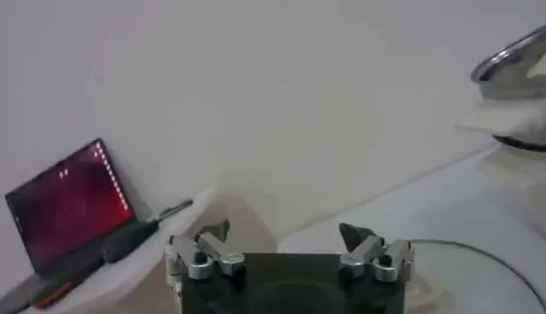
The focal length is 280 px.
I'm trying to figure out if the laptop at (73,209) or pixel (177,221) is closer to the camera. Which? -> pixel (177,221)
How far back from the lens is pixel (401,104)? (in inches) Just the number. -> 24.0
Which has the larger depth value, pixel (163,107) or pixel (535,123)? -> pixel (163,107)
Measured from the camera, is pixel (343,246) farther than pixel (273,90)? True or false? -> False.
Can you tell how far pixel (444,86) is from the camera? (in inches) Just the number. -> 23.0
